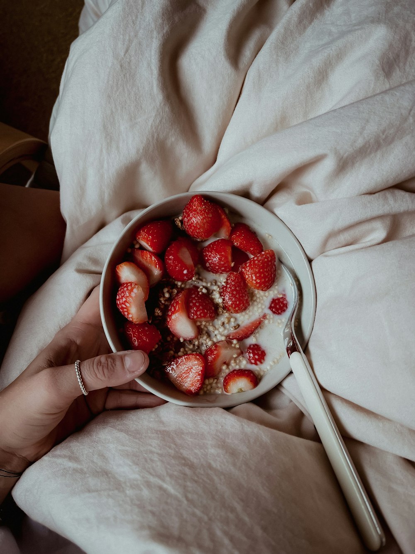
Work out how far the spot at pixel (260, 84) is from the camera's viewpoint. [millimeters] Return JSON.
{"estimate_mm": 338}

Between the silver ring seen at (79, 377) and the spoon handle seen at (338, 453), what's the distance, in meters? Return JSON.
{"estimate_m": 0.158}

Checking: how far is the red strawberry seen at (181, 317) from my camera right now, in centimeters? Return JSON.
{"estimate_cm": 32.8}

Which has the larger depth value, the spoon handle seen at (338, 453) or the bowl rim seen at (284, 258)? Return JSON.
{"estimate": "bowl rim"}

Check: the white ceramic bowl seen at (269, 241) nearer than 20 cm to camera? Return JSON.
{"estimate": false}

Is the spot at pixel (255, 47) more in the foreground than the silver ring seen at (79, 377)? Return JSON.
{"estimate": false}

